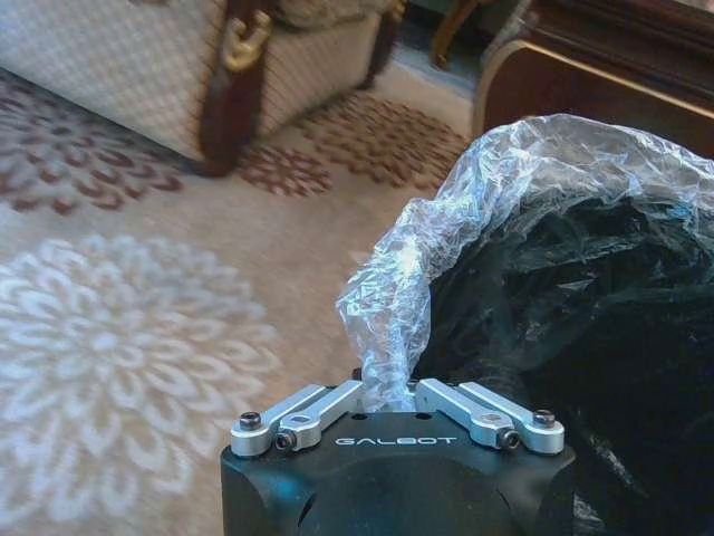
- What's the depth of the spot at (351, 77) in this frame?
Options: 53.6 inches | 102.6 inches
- 53.6 inches
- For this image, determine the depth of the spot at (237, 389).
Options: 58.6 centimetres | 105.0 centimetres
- 58.6 centimetres
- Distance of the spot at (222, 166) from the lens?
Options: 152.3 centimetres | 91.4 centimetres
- 91.4 centimetres
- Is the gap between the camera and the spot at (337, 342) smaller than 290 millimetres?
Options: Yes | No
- No
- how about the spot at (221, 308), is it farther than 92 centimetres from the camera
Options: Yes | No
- No
